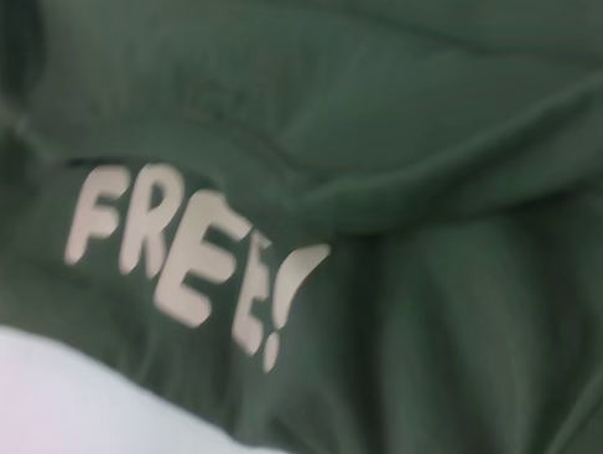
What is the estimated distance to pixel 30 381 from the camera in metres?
0.38

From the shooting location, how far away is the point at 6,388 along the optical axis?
0.39 meters

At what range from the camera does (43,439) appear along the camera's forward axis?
1.190 feet

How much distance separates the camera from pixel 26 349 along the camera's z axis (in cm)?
38.4
